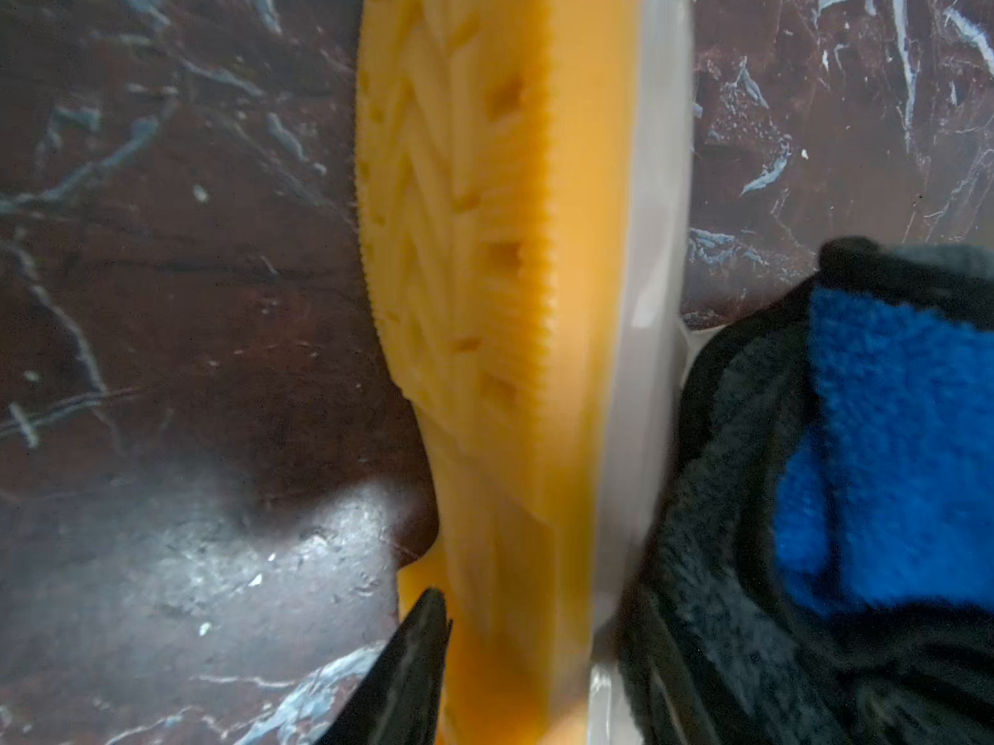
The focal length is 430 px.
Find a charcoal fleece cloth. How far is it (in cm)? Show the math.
Location: (960, 482)
Edge pixels: (937, 604), (985, 330)
Apparent size = √((985 - 937)² + (604 - 330)²) = 278 px
Actual size ≈ 3.9 cm
Depth = focal length · actual size / apparent size = 430 · 3.9 / 278 = 6.0 cm
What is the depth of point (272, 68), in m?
0.101
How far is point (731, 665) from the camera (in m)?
0.078
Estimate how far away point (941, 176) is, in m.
0.268
